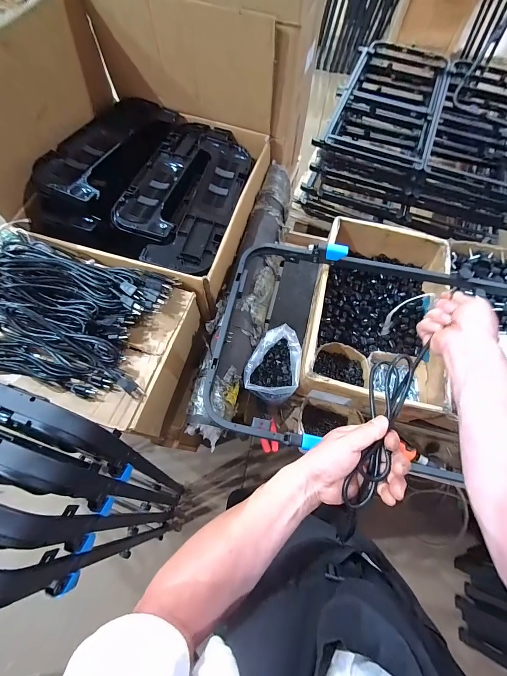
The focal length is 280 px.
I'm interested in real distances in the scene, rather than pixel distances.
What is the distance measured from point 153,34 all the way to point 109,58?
20.3cm

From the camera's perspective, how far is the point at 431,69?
1811 mm

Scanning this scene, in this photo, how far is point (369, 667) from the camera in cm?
26.7

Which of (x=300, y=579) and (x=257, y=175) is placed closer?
(x=300, y=579)

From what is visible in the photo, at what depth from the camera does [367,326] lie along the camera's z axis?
89.3 centimetres

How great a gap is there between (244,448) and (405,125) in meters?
2.141

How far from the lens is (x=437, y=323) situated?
45.4cm

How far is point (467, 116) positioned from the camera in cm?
164.5

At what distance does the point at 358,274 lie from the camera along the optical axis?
0.949 m

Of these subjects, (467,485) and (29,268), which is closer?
(467,485)

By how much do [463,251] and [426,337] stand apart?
65.6 cm

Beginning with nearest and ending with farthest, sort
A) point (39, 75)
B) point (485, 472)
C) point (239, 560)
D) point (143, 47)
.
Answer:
1. point (485, 472)
2. point (239, 560)
3. point (39, 75)
4. point (143, 47)

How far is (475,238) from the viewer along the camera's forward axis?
1.623 metres

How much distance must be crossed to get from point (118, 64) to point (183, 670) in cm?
132.6

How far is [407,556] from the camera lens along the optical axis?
4.339 feet

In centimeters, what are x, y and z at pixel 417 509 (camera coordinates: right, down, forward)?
(78.0, 81.3, 134.7)

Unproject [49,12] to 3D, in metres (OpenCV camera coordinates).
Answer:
(-0.460, -0.735, 0.641)

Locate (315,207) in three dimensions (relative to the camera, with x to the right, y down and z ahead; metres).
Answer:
(0.407, -0.852, 1.847)

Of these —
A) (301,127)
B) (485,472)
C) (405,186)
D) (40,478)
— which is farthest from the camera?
(405,186)

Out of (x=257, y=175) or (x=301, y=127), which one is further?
(x=301, y=127)

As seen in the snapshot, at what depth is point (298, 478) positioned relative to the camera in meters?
0.383

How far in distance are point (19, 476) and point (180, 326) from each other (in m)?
0.373

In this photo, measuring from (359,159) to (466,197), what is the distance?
0.615 metres
